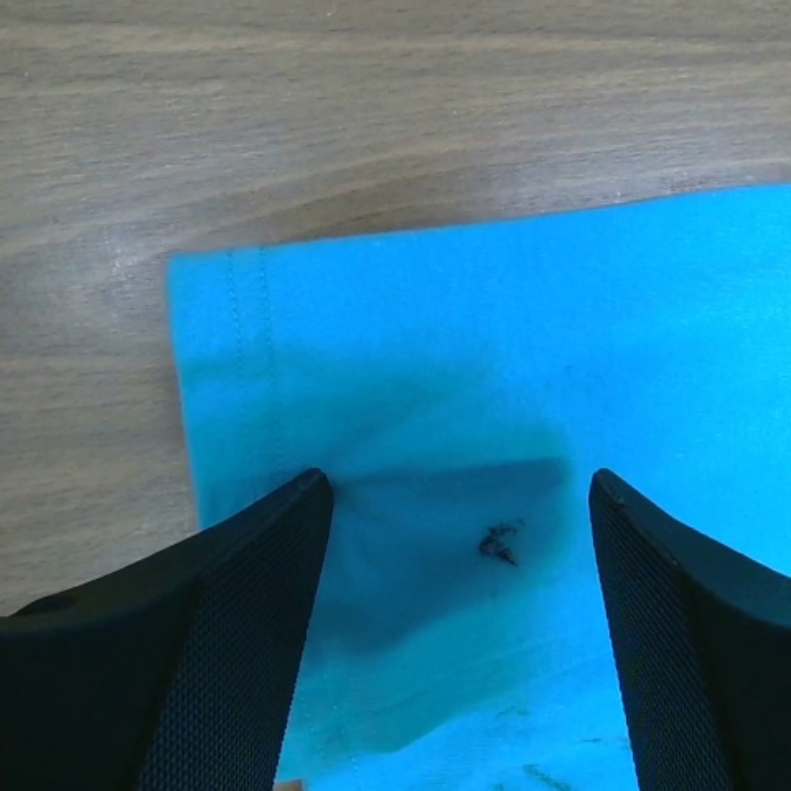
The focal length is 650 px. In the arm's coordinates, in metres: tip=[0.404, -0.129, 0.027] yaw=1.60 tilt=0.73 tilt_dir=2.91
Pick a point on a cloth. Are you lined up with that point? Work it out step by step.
Cloth: at (776, 355)
Where the gripper would land, going straight down: (448, 474)
Error right in the picture ~ 0.089 m
Error up in the picture ~ 0.026 m
Picture right, in the arm's axes = (cos(yaw), sin(yaw)) = (cos(1.60), sin(1.60)) = (-0.029, 1.000)
Picture up, in the arm's axes = (-sin(yaw), cos(yaw)) = (-1.000, -0.029)
Move = error right * picture right + error up * picture up = 0.089 * (-0.029, 1.000) + 0.026 * (-1.000, -0.029) = (-0.029, 0.088) m
New position = tip + move = (0.404, -0.129) + (-0.029, 0.088) = (0.375, -0.041) m
Length of the move = sqrt((-0.029)**2 + 0.088**2) = 0.093 m
Lined up (within 0.02 m)? 0.093 >= 0.02, so no
